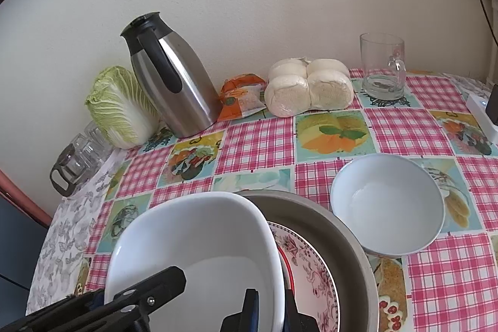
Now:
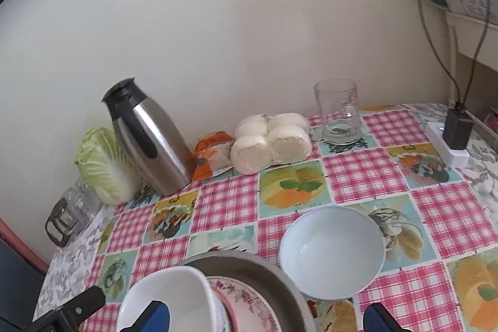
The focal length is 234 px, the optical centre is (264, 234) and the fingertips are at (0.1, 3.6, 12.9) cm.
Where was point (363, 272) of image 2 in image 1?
[420, 229]
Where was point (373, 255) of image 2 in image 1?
[432, 212]
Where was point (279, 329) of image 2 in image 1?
[334, 286]
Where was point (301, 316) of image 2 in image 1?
[361, 271]
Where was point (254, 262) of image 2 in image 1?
[300, 204]
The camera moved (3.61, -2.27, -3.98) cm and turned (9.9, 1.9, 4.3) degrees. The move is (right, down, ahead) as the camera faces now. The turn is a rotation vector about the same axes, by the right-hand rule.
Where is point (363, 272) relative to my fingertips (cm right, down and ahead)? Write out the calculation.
Match in image 1: (420, 229)
Lens distortion: too large to triangulate
Estimated depth ~ 22.9 cm
Right of the camera ~ 10.5 cm
Down from the camera ~ 4.0 cm
Offset = (right, down, depth) - fingertips = (10.5, 4.0, 22.9) - (0.1, 3.6, 12.9) = (10.4, 0.4, 10.0) cm
Would the fingertips close on that exact spot? no
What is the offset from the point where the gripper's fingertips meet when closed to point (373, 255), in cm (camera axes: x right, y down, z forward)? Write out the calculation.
Match in image 1: (432, 212)
Lens distortion: too large to triangulate
Estimated depth ~ 22.8 cm
Right of the camera ~ 11.6 cm
Down from the camera ~ 2.2 cm
Offset = (right, down, depth) - fingertips = (11.6, 2.2, 22.8) - (0.1, 3.6, 12.9) = (11.5, -1.4, 9.9) cm
Would the fingertips close on that exact spot? no
